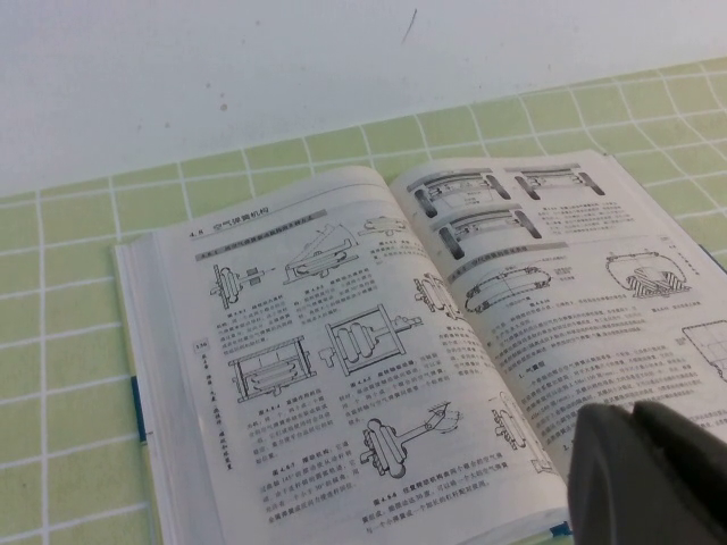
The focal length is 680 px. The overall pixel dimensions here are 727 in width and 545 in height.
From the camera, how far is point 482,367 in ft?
1.258

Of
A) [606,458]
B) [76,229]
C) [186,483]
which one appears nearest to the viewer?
[606,458]

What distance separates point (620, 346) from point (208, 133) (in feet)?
1.141

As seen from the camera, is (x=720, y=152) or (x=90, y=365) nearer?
(x=90, y=365)

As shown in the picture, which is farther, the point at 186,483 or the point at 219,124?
the point at 219,124

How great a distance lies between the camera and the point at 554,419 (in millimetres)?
370

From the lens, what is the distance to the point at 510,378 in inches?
15.39

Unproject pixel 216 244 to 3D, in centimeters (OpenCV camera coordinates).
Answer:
(-9.8, -2.6, 47.3)

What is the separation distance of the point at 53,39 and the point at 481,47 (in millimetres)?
341

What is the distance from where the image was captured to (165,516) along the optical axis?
1.129 ft

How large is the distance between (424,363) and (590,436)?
27.5 cm

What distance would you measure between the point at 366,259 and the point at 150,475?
7.07 inches

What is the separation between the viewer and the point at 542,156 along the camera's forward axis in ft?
1.929

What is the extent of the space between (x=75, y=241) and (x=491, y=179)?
1.023 ft

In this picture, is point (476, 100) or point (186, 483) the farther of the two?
point (476, 100)

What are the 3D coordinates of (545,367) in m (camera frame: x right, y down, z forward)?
(0.106, 0.048, 0.391)

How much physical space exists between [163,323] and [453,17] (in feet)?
1.123

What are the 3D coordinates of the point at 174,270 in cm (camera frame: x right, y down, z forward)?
(-12.4, -0.8, 46.1)

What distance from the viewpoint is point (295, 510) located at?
0.333m

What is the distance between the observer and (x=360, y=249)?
0.445 metres

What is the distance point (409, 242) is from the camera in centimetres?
45.9

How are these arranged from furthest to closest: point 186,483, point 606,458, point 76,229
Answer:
point 76,229 → point 186,483 → point 606,458

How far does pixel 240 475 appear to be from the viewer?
13.78 inches
